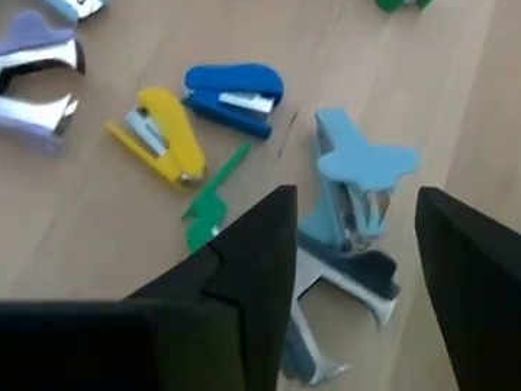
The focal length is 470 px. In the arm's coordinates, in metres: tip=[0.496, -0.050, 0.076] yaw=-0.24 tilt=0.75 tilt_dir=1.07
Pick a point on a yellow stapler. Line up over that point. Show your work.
Yellow stapler: at (157, 140)
Spot straight below the gripper: (303, 245)
Offset right in the picture ≈ -0.055 m
Offset up in the picture ≈ 0.037 m
Picture right, in the arm's axes = (cos(yaw), sin(yaw)) = (cos(-0.24), sin(-0.24)) = (0.971, -0.238)
Picture up, in the arm's axes = (-sin(yaw), cos(yaw)) = (0.238, 0.971)
Move = offset right × picture right + offset up × picture up = -0.055 × (0.971, -0.238) + 0.037 × (0.238, 0.971) = (-0.045, 0.049) m
Goal = tip + move = (0.496, -0.050) + (-0.045, 0.049) = (0.451, -0.001) m
Distance to move = √((-0.045)² + 0.049²) = 0.067 m
Lined up to begin with (within 0.02 m)? 0.067 ≥ 0.02, so no
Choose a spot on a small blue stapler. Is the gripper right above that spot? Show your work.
Small blue stapler: at (234, 93)
Spot straight below the gripper: (303, 245)
Offset right in the picture ≈ -0.029 m
Offset up in the picture ≈ 0.058 m
Picture right, in the arm's axes = (cos(yaw), sin(yaw)) = (cos(-0.24), sin(-0.24)) = (0.971, -0.238)
Picture up, in the arm's axes = (-sin(yaw), cos(yaw)) = (0.238, 0.971)
Move = offset right × picture right + offset up × picture up = -0.029 × (0.971, -0.238) + 0.058 × (0.238, 0.971) = (-0.014, 0.063) m
Goal = tip + move = (0.496, -0.050) + (-0.014, 0.063) = (0.482, 0.013) m
Distance to move = √((-0.014)² + 0.063²) = 0.065 m
Lined up (within 0.02 m)? 0.065 ≥ 0.02, so no
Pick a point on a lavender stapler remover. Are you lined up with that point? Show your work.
Lavender stapler remover: at (2, 76)
Spot straight below the gripper: (303, 245)
Offset right in the picture ≈ -0.113 m
Offset up in the picture ≈ 0.058 m
Picture right, in the arm's axes = (cos(yaw), sin(yaw)) = (cos(-0.24), sin(-0.24)) = (0.971, -0.238)
Picture up, in the arm's axes = (-sin(yaw), cos(yaw)) = (0.238, 0.971)
Move = offset right × picture right + offset up × picture up = -0.113 × (0.971, -0.238) + 0.058 × (0.238, 0.971) = (-0.096, 0.083) m
Goal = tip + move = (0.496, -0.050) + (-0.096, 0.083) = (0.400, 0.033) m
Distance to move = √((-0.096)² + 0.083²) = 0.127 m
Lined up (within 0.02 m)? 0.127 ≥ 0.02, so no
